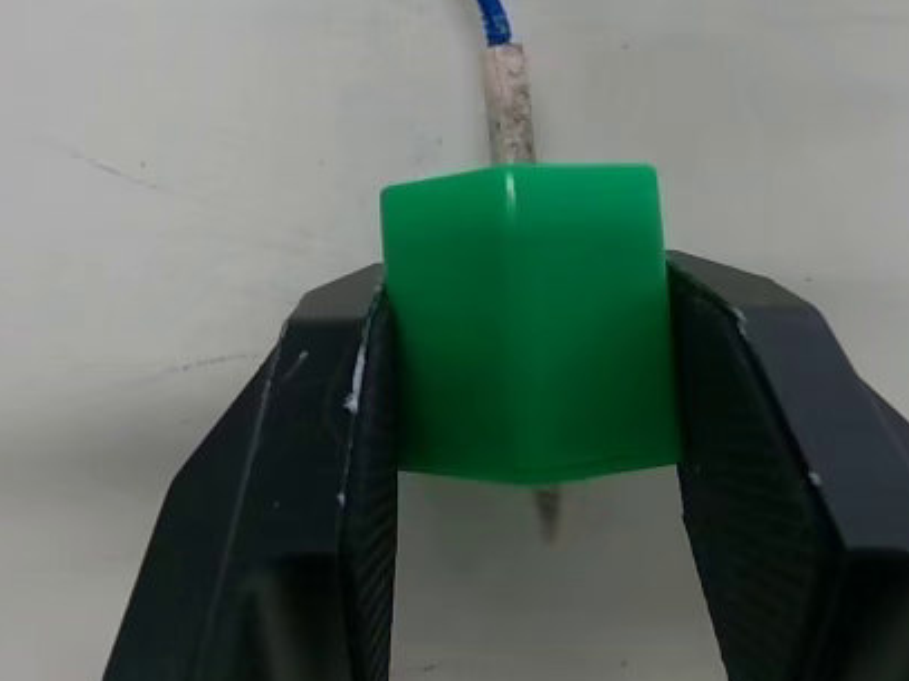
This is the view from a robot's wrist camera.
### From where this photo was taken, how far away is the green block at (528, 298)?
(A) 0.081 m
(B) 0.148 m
A

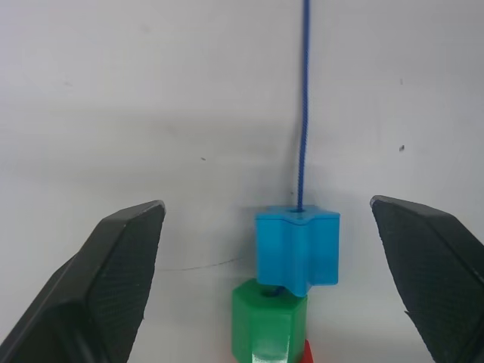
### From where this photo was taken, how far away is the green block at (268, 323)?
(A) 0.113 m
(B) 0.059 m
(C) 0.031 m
A

